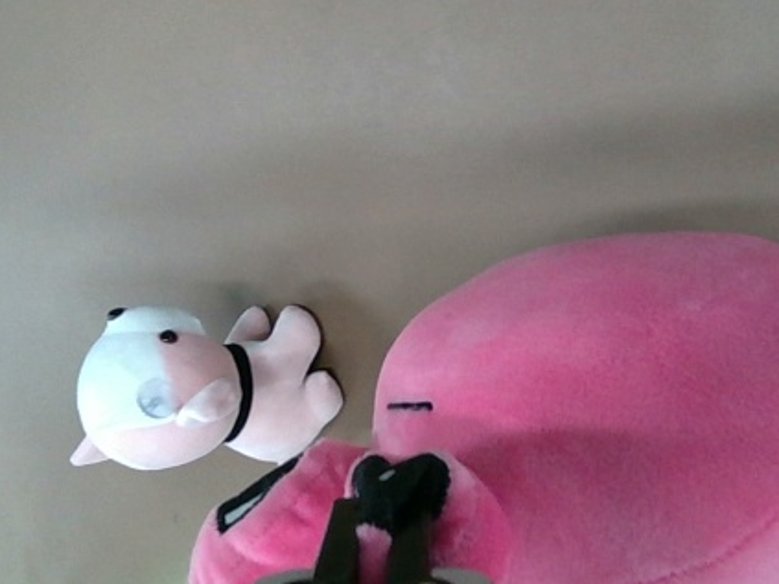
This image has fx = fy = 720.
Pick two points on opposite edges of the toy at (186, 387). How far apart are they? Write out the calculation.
True size: about 18.5 cm
Opposite edges: (78, 387), (337, 387)
Apparent size = 337 - 78 = 259 px
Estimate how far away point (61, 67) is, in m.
0.68
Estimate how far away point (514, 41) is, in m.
0.41
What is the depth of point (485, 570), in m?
0.15
